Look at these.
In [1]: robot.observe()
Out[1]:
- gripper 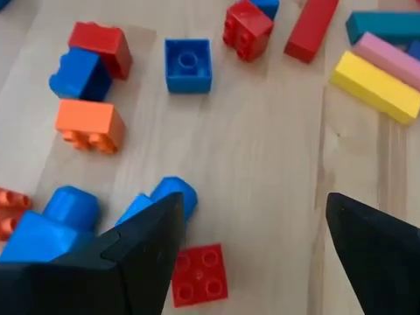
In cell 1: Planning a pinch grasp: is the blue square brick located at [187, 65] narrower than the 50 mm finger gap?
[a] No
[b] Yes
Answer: [b] Yes
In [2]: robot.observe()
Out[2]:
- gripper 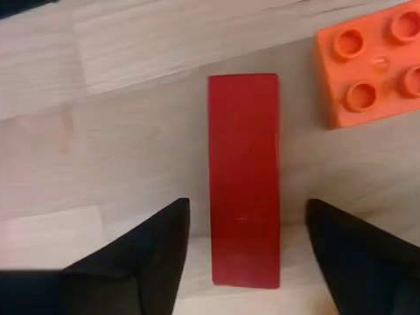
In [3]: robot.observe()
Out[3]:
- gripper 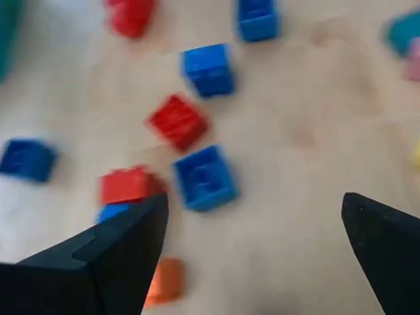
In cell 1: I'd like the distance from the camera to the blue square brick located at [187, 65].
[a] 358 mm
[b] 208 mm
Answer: [b] 208 mm
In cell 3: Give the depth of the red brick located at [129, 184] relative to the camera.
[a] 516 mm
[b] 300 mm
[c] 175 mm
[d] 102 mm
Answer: [c] 175 mm
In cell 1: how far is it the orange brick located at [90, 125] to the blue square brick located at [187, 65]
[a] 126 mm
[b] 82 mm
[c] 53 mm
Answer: [b] 82 mm
